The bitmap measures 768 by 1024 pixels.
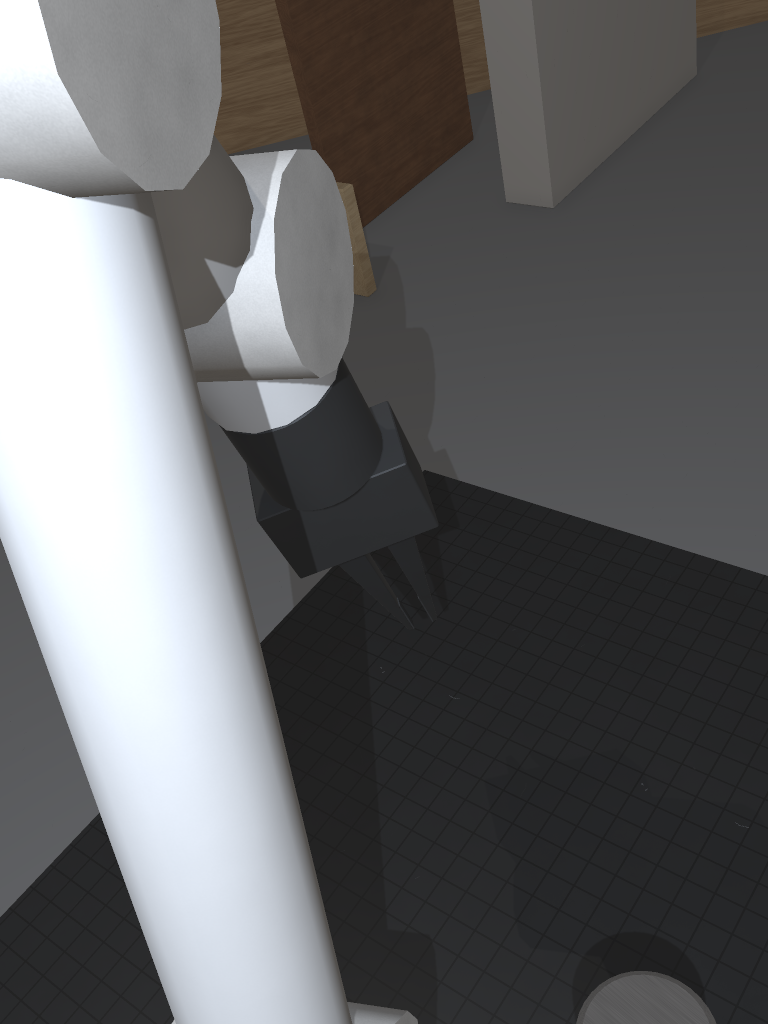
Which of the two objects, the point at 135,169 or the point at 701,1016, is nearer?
the point at 135,169

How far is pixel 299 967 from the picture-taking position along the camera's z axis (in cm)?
43.9

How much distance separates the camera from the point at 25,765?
71.73 inches

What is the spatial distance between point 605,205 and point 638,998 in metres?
2.586

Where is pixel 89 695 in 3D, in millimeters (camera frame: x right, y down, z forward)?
(-98, 61, 361)

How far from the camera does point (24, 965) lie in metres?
0.786

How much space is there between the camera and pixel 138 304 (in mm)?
312

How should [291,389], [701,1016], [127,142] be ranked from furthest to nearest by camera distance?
[701,1016], [291,389], [127,142]

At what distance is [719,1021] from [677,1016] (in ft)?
0.400

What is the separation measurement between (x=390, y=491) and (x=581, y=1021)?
29.8cm

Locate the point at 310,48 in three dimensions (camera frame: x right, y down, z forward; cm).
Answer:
(-18.4, -115.8, 271.1)

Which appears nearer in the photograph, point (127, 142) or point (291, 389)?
point (127, 142)

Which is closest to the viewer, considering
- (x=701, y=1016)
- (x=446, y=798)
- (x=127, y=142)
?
(x=127, y=142)

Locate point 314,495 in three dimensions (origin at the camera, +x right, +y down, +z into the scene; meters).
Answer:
(-0.036, -0.009, 0.561)

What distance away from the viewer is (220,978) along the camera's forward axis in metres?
0.423

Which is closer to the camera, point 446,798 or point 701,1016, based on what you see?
point 701,1016

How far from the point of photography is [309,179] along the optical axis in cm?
45.7

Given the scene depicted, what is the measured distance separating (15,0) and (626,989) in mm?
544

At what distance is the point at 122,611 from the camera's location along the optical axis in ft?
1.122

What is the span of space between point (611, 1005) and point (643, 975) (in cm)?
2.4

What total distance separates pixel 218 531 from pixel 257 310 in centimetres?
11.4

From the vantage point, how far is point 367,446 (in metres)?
0.562

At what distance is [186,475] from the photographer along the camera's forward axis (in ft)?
1.114
